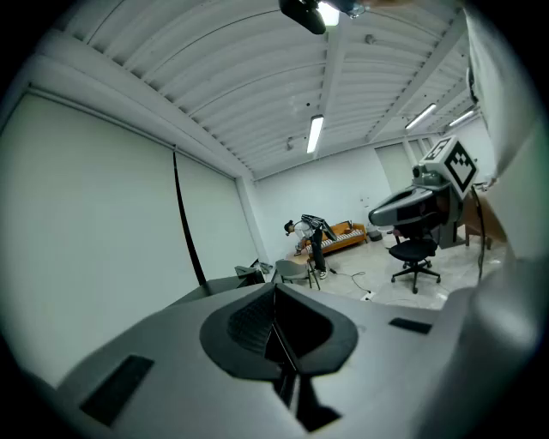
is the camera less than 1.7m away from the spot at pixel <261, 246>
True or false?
false
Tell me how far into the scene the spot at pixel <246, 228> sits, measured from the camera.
2.95m
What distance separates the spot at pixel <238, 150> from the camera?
2.53m
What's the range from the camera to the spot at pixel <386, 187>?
3.41m
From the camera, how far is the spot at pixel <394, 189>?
3.37m
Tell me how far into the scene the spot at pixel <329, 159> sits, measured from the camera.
3.70m
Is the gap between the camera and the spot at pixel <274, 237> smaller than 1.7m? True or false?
false
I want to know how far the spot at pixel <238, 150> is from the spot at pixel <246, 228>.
1.75m
